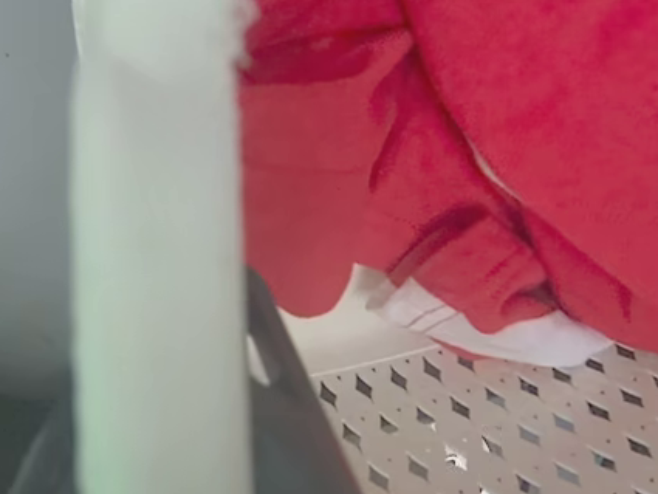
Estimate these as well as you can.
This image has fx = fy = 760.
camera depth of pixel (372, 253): 227 mm.
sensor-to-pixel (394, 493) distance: 224 mm.
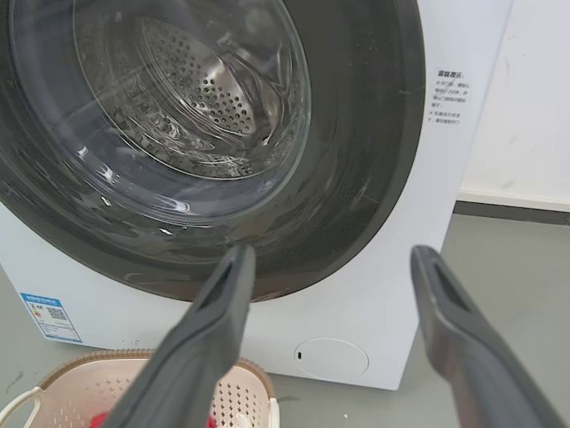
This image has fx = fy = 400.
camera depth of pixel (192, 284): 492 mm.
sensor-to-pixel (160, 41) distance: 426 mm.
